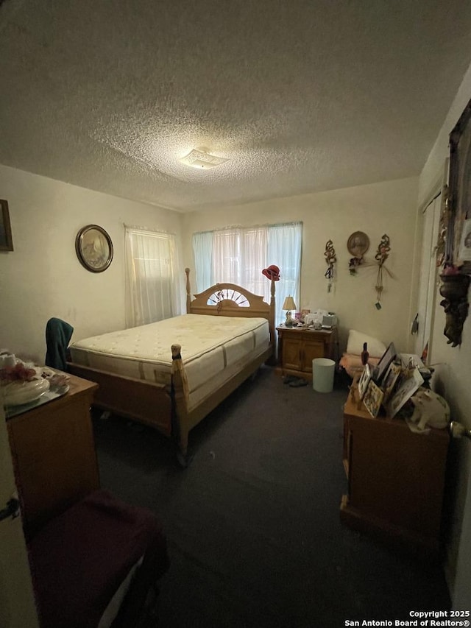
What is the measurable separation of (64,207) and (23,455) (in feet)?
9.64

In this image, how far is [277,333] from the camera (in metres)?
3.72

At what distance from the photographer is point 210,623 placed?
1.04 meters

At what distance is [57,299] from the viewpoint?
9.82ft

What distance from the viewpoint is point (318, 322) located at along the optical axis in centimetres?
334

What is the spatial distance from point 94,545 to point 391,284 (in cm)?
360

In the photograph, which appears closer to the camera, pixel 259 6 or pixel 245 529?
pixel 259 6

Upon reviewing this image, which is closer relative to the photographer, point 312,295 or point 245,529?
point 245,529

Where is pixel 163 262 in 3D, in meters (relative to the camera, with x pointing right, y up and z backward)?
(-1.23, 0.89, -4.32)

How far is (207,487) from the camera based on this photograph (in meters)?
1.71

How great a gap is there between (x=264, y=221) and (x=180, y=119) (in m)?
2.32

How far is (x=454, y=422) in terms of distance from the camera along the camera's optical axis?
41.6 inches

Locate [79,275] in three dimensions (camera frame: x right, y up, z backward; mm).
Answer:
(-1983, 485, -3188)

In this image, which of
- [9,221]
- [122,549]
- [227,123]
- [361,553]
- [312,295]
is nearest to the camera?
[122,549]

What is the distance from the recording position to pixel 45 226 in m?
2.85

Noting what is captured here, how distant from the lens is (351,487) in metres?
1.41

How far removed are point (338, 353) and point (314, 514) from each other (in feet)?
7.97

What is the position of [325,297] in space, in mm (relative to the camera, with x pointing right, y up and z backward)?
(1300, 244, -3625)

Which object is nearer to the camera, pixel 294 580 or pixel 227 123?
pixel 294 580

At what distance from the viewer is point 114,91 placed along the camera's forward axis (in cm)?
149

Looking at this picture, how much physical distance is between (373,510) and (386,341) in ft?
7.88

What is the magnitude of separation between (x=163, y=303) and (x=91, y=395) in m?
3.18

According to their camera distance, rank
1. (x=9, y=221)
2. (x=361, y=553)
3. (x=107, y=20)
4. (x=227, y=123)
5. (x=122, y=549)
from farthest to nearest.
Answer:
(x=9, y=221)
(x=227, y=123)
(x=361, y=553)
(x=107, y=20)
(x=122, y=549)
